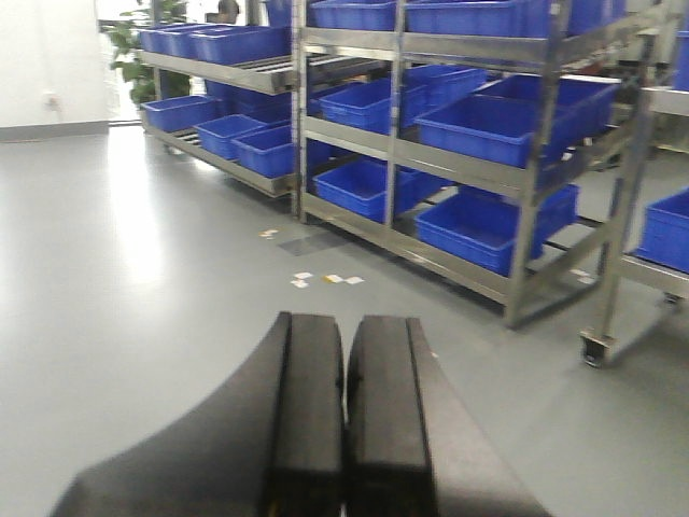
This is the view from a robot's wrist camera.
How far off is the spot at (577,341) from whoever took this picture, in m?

1.89 metres

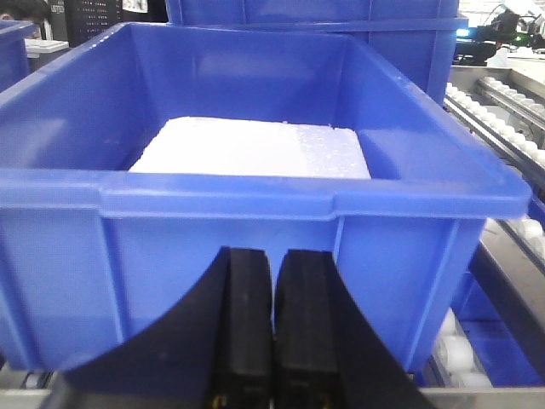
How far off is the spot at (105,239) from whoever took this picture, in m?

0.24 metres

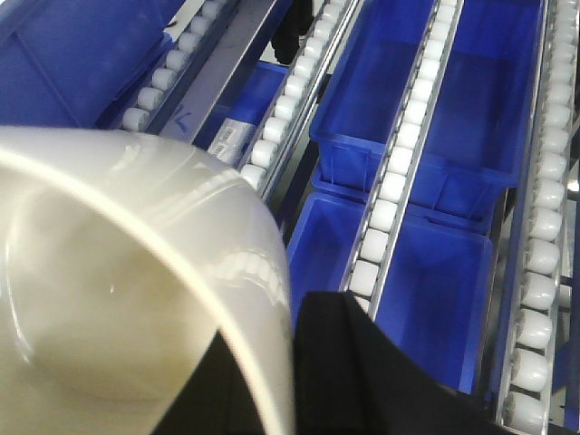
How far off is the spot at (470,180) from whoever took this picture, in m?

0.78 metres

